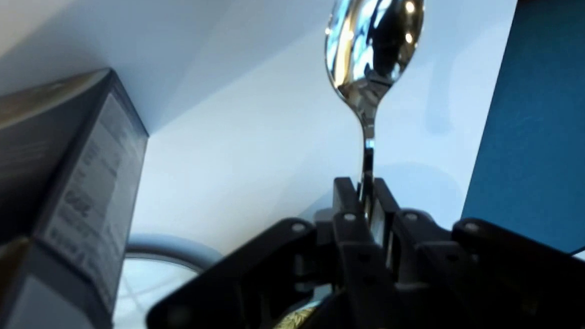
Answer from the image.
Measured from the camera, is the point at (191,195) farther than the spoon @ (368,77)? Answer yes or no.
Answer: Yes
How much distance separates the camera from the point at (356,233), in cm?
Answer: Approx. 11.8cm
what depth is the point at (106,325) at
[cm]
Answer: Approx. 10.6cm
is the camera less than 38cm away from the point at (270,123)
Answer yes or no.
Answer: Yes
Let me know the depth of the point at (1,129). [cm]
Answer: Approx. 14.9cm
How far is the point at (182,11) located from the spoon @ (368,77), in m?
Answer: Approx. 0.100m
